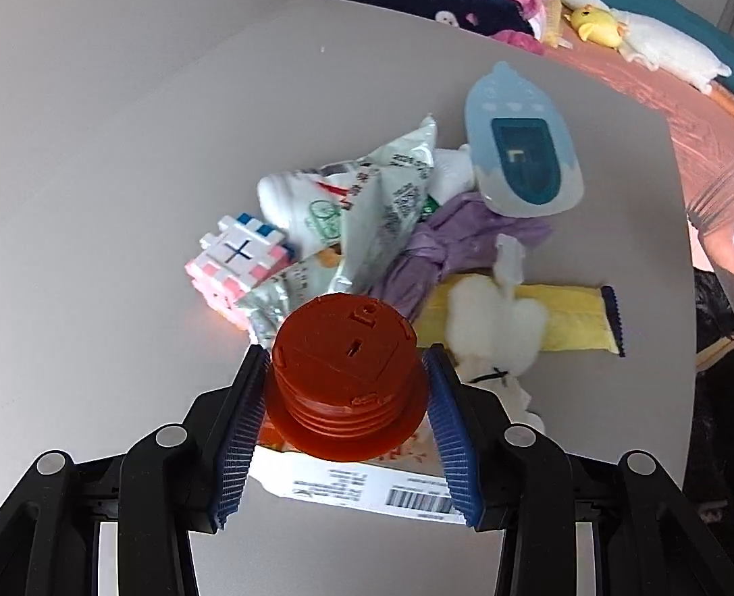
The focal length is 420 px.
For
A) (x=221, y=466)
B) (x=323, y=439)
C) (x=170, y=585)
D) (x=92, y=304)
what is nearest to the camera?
(x=170, y=585)

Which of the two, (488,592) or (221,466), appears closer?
(221,466)

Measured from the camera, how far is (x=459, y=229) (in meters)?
0.217

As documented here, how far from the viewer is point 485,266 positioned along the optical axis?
0.214 metres

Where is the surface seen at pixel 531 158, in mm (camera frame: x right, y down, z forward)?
(105, -86, 237)

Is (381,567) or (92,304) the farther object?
(92,304)

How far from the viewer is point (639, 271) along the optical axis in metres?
0.254

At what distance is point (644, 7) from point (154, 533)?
2060 millimetres

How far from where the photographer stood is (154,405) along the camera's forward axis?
0.184 m

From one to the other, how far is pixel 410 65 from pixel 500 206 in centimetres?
21.4

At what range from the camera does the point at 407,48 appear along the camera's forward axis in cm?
37.7

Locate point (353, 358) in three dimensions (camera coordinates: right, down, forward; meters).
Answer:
(-0.003, 0.015, 0.103)

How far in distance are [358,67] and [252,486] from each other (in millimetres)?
353

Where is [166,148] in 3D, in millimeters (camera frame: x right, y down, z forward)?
(-151, -111, 274)

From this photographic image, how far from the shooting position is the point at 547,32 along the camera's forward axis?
1.022 metres

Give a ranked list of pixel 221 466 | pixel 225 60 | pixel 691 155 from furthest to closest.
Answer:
pixel 691 155 → pixel 225 60 → pixel 221 466

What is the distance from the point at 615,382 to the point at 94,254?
1.078ft

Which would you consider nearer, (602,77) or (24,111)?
(24,111)

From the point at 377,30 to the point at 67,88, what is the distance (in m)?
0.327

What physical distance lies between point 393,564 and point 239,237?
170 mm

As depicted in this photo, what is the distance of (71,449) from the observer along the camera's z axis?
16.5cm

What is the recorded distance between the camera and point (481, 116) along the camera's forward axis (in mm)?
233

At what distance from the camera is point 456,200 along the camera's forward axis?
0.219m
